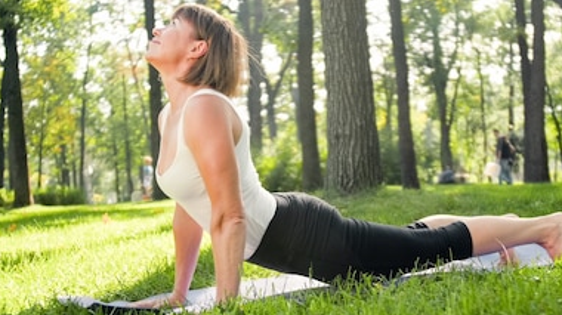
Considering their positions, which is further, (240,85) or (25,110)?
(25,110)

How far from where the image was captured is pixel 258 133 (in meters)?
30.0

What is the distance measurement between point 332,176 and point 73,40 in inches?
1193

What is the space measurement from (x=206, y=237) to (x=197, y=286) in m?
3.37

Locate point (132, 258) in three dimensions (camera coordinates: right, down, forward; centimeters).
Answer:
(-137, 93, 652)

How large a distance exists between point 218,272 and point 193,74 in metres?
1.09

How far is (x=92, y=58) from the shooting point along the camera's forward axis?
43.2 m

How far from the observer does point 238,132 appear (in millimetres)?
3784

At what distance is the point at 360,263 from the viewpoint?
4.04 meters

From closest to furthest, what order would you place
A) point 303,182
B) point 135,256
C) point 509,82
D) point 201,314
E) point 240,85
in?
point 201,314
point 240,85
point 135,256
point 303,182
point 509,82

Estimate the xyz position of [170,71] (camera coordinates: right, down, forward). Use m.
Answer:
(-0.61, -0.48, 3.97)

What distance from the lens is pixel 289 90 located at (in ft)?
143

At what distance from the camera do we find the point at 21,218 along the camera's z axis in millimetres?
13643

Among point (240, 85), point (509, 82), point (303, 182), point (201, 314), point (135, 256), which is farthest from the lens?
point (509, 82)

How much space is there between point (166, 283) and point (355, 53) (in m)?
7.61

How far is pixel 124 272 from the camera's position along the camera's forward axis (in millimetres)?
5660

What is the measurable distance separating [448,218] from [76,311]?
7.75 ft

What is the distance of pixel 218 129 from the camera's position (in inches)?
141

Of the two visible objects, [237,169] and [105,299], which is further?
[105,299]

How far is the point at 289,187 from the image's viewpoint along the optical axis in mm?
21311

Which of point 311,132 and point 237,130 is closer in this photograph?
point 237,130

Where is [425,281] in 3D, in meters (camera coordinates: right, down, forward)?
(0.75, 0.64, 3.63)

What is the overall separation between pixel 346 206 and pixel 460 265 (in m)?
6.45
